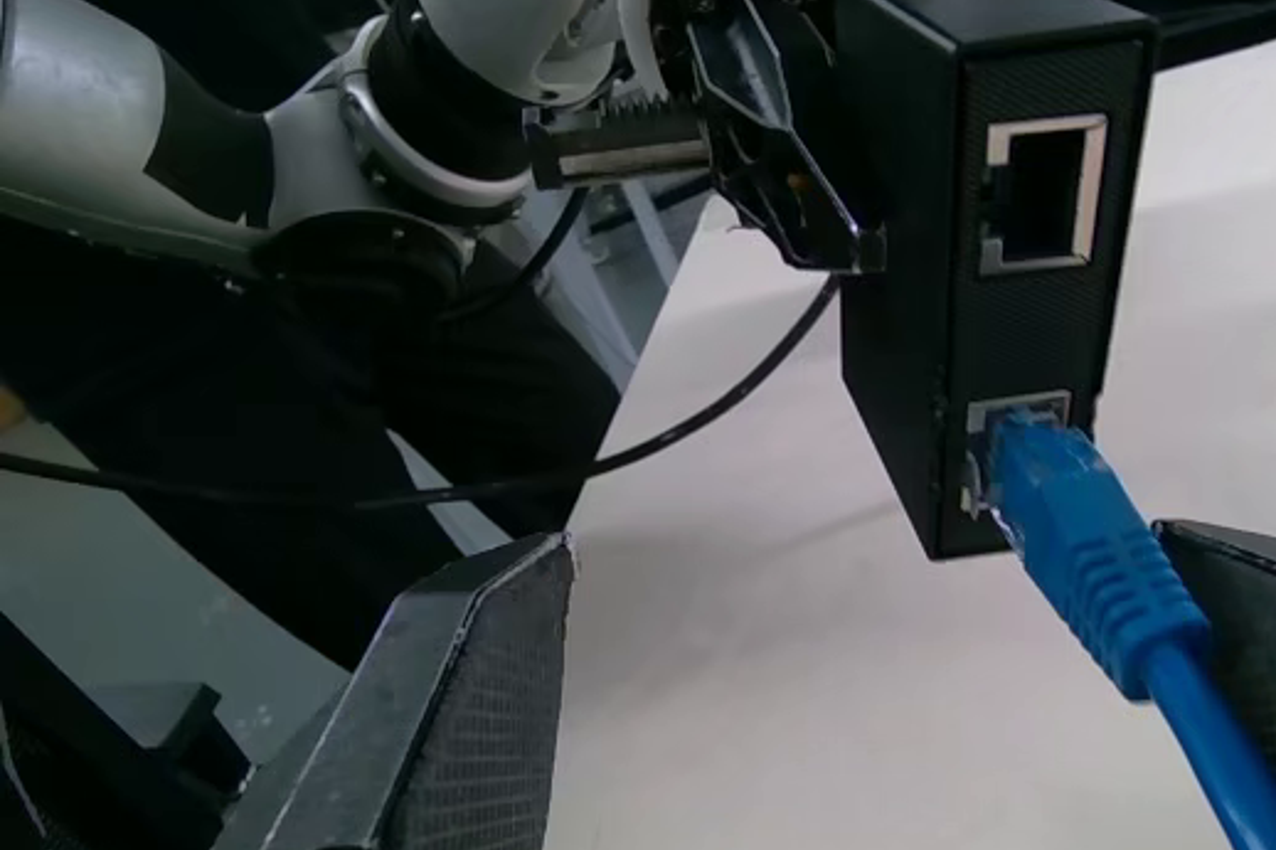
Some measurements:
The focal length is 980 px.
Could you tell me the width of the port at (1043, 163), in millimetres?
approx. 13 mm
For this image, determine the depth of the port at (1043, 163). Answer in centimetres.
approx. 11 cm
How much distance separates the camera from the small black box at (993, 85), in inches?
approx. 4 in
